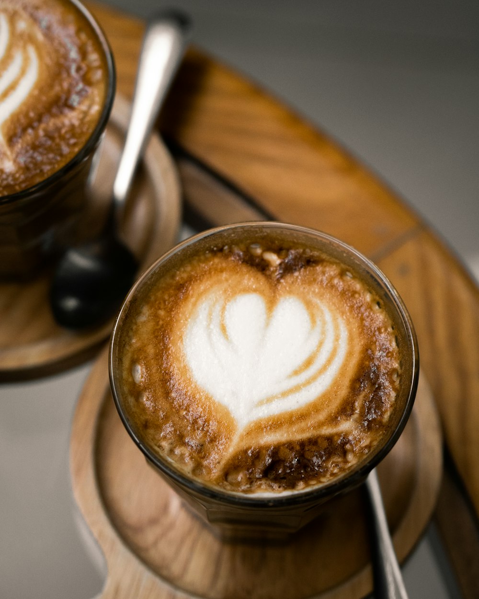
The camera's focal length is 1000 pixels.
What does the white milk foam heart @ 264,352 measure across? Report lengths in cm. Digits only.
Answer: 4.6
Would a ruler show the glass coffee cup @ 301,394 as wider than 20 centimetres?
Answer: No
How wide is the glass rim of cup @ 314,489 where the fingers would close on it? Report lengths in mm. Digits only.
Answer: 79
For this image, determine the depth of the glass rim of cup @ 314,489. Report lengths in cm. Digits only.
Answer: 26.1
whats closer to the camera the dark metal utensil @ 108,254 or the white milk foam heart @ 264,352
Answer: white milk foam heart
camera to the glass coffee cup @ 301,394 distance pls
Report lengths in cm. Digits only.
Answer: 28.1
